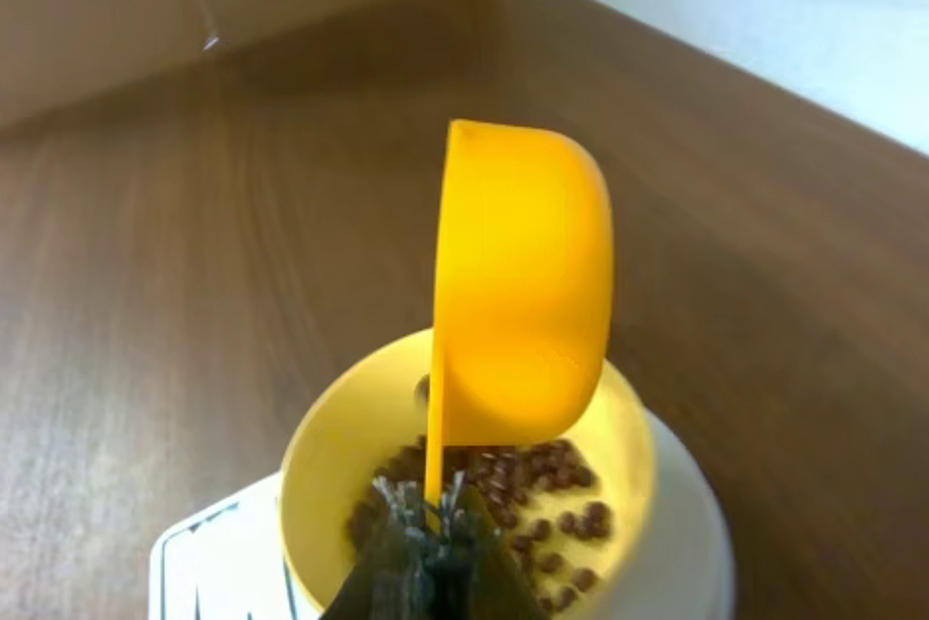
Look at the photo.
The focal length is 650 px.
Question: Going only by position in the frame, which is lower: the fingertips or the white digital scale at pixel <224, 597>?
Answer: The white digital scale at pixel <224, 597>

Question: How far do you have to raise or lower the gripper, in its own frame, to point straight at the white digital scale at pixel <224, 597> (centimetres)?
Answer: Down 14.9 cm

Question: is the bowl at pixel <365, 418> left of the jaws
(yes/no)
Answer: Yes

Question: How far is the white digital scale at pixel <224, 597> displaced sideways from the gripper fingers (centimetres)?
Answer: Left 8.9 cm

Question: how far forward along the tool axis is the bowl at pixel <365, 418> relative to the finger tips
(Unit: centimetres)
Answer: Roughly 12.8 cm

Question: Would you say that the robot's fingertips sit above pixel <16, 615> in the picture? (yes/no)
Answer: Yes

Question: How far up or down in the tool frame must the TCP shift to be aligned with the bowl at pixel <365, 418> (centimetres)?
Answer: Down 7.7 cm

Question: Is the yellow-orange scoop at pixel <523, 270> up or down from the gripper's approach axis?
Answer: Up

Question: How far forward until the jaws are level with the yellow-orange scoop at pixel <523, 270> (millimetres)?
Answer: Roughly 21 mm

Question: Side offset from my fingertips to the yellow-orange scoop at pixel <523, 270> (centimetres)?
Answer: Right 1.2 cm

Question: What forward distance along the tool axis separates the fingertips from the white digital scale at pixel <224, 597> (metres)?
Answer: Roughly 0.107 m

